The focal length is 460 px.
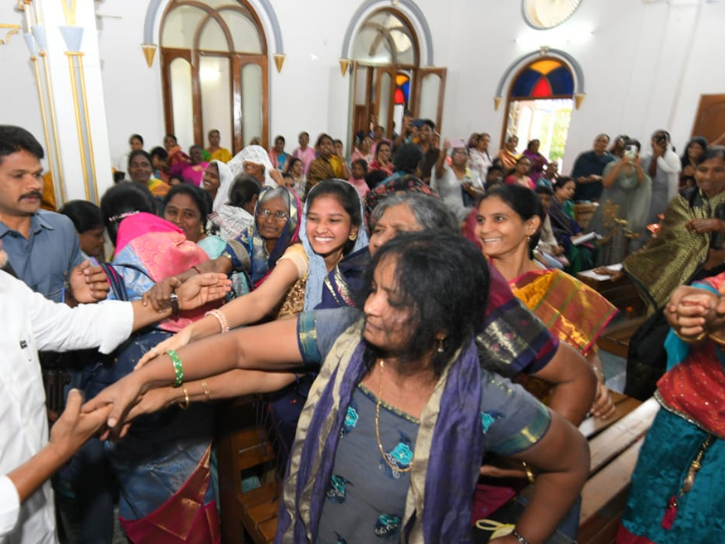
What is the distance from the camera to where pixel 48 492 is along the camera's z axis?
1.31 m

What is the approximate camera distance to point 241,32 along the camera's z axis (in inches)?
346

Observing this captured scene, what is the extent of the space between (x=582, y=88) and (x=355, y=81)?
508cm

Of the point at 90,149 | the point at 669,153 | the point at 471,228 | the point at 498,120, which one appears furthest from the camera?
the point at 498,120

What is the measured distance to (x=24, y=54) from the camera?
616 cm

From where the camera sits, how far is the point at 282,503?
1.37 metres

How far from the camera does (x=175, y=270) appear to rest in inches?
72.5

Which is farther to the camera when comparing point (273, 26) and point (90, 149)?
point (273, 26)

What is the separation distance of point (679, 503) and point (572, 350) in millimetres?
741

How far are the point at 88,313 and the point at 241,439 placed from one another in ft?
2.68

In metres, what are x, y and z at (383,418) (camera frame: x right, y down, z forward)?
(0.05, 0.38, 1.22)

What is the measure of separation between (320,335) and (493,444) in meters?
0.54

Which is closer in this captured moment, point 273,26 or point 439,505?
point 439,505

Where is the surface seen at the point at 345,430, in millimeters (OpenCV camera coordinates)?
(-50, 428, 1252)

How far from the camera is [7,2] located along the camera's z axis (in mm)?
5919

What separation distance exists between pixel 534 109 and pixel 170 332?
1217cm

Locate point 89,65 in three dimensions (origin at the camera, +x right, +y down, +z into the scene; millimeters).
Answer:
(-2620, -1971, 4157)

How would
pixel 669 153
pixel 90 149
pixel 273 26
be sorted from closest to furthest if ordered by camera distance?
pixel 90 149, pixel 669 153, pixel 273 26

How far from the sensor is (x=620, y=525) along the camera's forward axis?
1.96 meters

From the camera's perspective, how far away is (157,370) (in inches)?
49.7

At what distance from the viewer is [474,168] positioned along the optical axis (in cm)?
959

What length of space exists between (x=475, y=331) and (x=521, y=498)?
0.90m

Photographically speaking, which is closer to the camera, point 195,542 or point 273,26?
point 195,542
